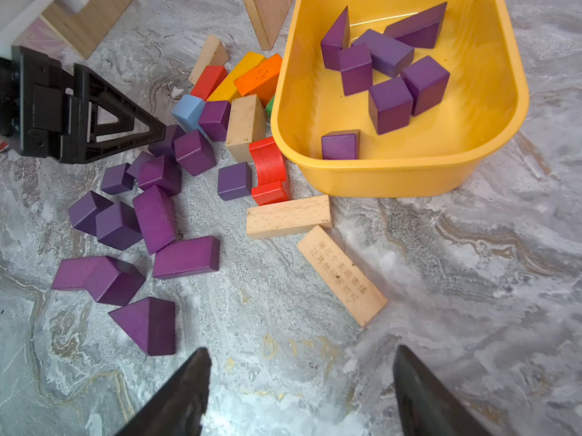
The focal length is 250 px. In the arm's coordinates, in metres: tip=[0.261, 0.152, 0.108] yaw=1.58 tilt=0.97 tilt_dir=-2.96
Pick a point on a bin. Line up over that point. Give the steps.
Bin: pixel (385, 179)
Where the gripper would land: (331, 360)
Gap right in the picture ≈ 0.049 m
Gap up in the picture ≈ 0.104 m
Picture right, in the arm's axes = (cos(yaw), sin(yaw)) = (cos(1.58), sin(1.58)) = (-0.009, 1.000)
Picture up, in the arm's axes = (-sin(yaw), cos(yaw)) = (-1.000, -0.009)
Move = gap right × picture right + gap up × picture up = 0.049 × (-0.009, 1.000) + 0.104 × (-1.000, -0.009) = (-0.104, 0.048) m
New position = tip + move = (0.261, 0.152) + (-0.104, 0.048) = (0.157, 0.200) m
Length of the move = √((-0.104)² + 0.048²) = 0.115 m
Lined up to begin with (within 0.02 m)? 0.115 ≥ 0.02, so no
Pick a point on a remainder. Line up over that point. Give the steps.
Remainder: pixel (156, 219)
Where the gripper would land: (331, 360)
Gap right in the picture ≈ -0.161 m
Gap up in the picture ≈ 0.112 m
Picture right, in the arm's axes = (cos(yaw), sin(yaw)) = (cos(1.58), sin(1.58)) = (-0.009, 1.000)
Picture up, in the arm's axes = (-sin(yaw), cos(yaw)) = (-1.000, -0.009)
Move = gap right × picture right + gap up × picture up = -0.161 × (-0.009, 1.000) + 0.112 × (-1.000, -0.009) = (-0.111, -0.162) m
New position = tip + move = (0.261, 0.152) + (-0.111, -0.162) = (0.150, -0.010) m
Length of the move = √((-0.111)² + (-0.162)²) = 0.196 m
Lined up to begin with (within 0.02 m)? 0.196 ≥ 0.02, so no
